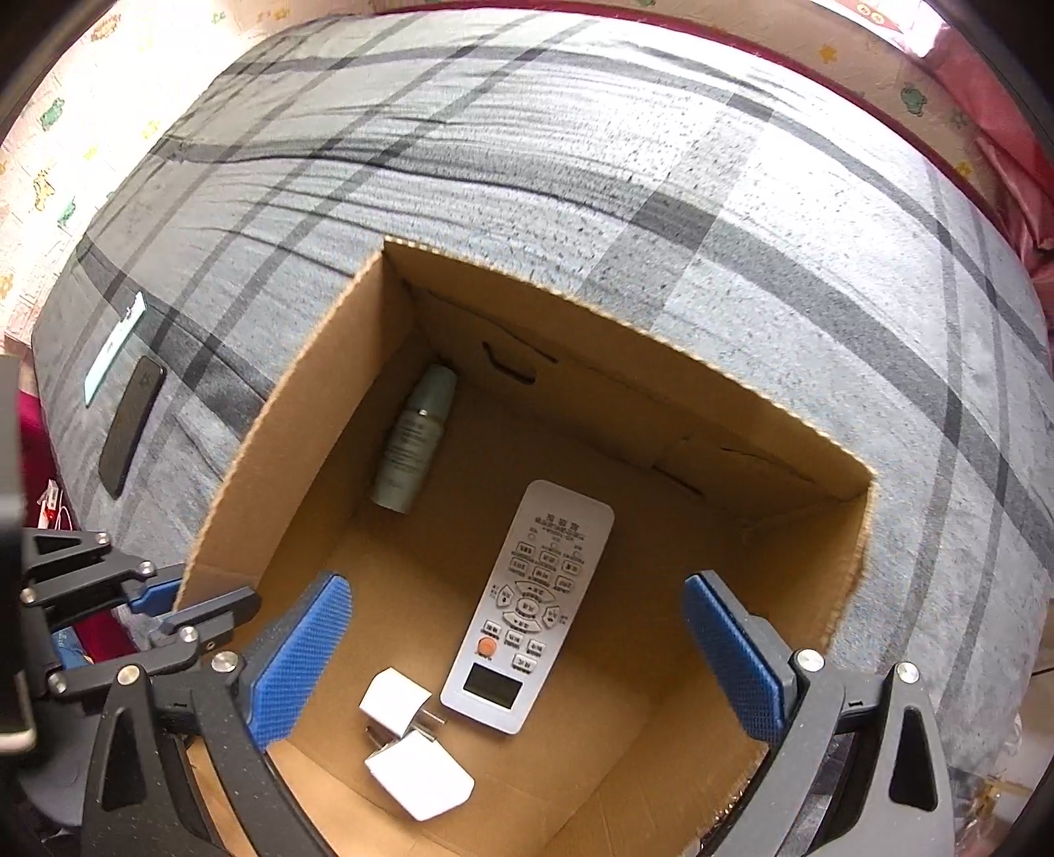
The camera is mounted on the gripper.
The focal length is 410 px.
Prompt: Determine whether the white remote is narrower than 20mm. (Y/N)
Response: N

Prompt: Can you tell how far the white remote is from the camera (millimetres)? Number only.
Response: 198

